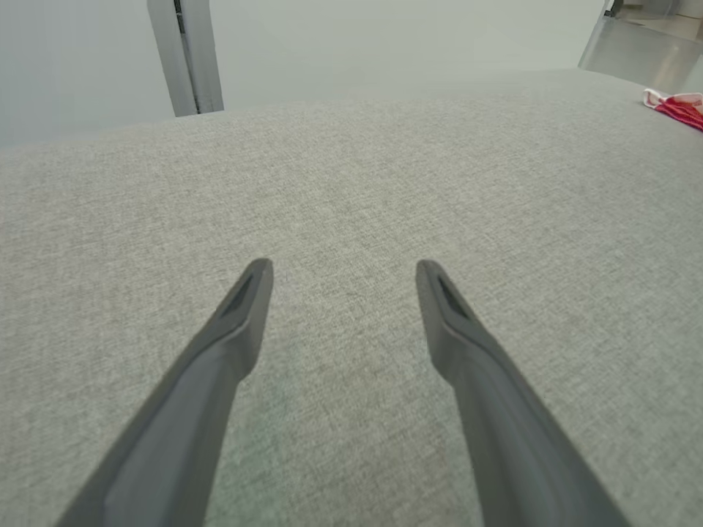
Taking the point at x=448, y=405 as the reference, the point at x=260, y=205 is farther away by 62 millimetres.
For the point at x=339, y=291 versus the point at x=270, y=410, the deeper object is the point at x=339, y=291.
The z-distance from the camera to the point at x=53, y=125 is 436 millimetres.
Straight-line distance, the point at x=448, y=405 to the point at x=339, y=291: 55 millimetres.
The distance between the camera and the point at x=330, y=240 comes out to 160 millimetres.
